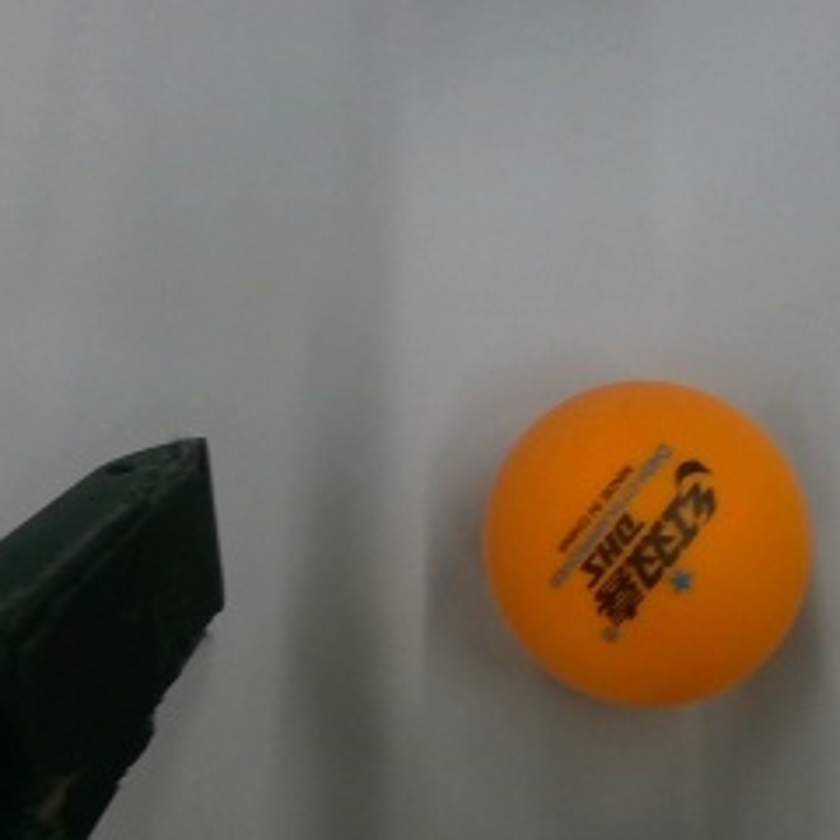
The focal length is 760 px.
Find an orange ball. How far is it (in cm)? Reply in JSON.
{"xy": [645, 523], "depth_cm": 8.0}
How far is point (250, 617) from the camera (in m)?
0.12
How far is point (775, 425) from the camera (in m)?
0.12
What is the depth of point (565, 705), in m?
0.12
